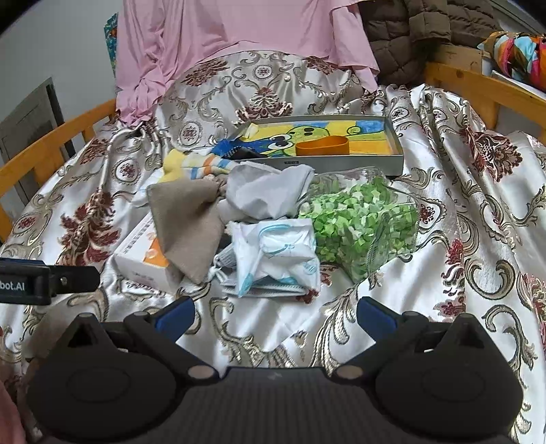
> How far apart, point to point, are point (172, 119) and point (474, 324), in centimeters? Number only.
72.2
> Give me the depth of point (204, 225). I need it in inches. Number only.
10.6
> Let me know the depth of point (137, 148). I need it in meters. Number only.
0.482
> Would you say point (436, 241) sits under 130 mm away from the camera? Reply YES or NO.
NO
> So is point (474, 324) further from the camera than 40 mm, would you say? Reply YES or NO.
YES
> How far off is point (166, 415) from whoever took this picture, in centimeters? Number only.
3.9
